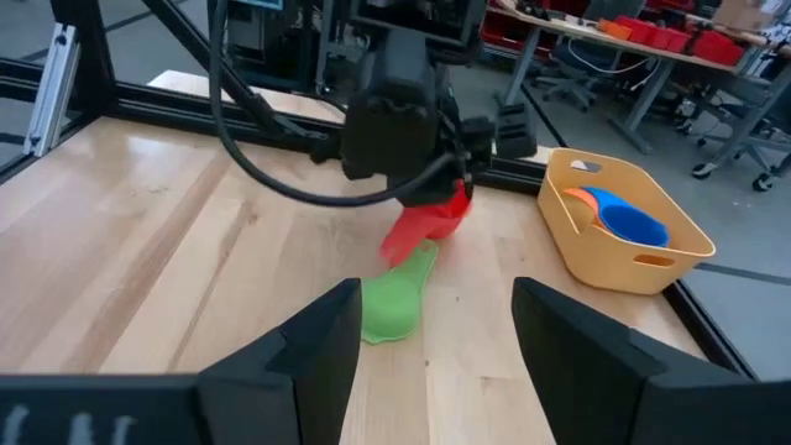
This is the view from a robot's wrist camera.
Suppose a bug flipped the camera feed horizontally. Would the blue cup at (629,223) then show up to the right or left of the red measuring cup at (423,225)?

left

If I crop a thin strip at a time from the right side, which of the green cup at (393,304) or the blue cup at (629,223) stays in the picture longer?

the green cup

